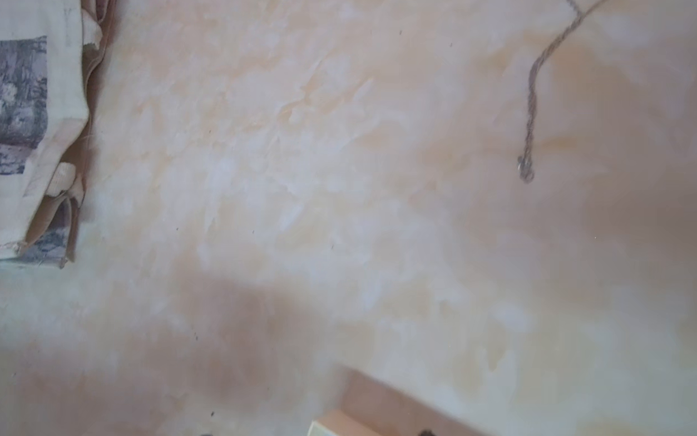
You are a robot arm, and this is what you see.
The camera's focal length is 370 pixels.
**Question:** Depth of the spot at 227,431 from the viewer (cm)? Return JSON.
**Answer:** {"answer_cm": 24.7}

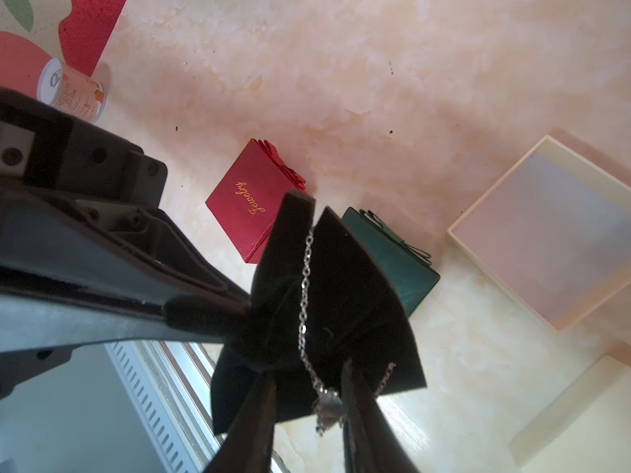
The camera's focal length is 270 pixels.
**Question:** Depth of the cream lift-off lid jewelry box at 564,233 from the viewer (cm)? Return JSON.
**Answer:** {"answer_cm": 19.4}

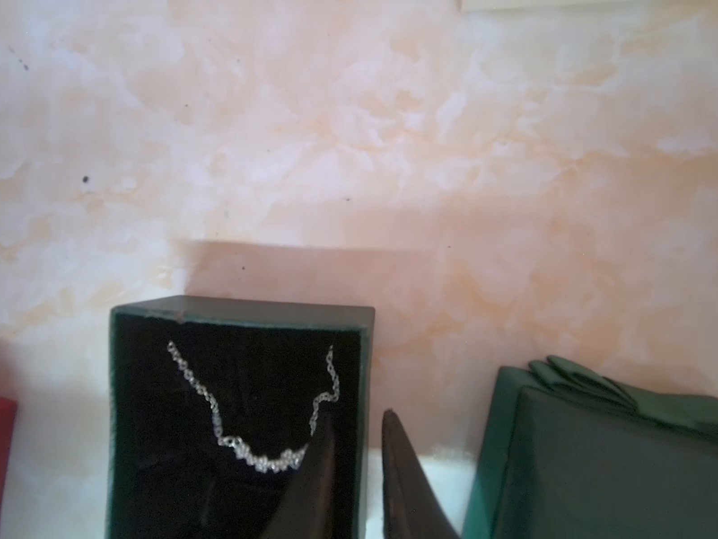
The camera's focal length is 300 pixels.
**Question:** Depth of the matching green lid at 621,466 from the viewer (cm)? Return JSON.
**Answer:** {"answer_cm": 8.9}

